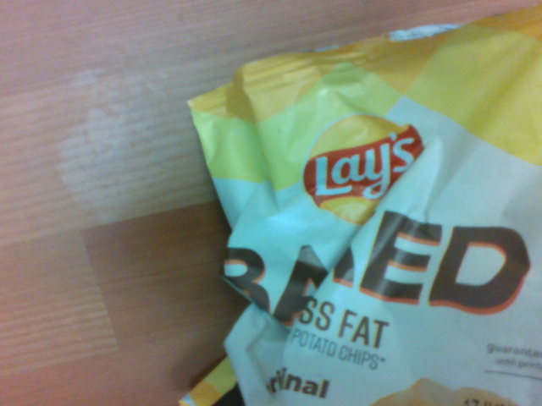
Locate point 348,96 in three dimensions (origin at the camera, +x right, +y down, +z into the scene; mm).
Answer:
(16, -22, 105)

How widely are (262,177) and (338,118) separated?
21 millimetres

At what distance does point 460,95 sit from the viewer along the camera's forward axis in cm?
10.2

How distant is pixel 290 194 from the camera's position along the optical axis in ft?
0.356

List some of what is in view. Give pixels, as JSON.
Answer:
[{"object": "chip bag", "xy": [365, 237]}]

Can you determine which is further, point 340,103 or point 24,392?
point 24,392

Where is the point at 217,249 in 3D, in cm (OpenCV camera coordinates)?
(-1.5, 1.3, 14.3)

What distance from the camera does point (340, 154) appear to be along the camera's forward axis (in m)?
0.106

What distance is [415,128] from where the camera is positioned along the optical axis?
0.104 metres

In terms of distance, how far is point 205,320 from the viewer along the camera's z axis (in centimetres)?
14.9

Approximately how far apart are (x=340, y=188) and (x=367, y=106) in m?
0.018

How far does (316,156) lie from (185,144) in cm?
4.4

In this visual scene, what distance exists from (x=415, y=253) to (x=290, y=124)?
36mm

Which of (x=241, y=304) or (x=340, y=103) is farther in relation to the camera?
(x=241, y=304)

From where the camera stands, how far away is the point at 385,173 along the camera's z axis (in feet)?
0.345

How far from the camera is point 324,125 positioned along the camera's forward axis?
0.105 m

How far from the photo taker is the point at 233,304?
14.7cm
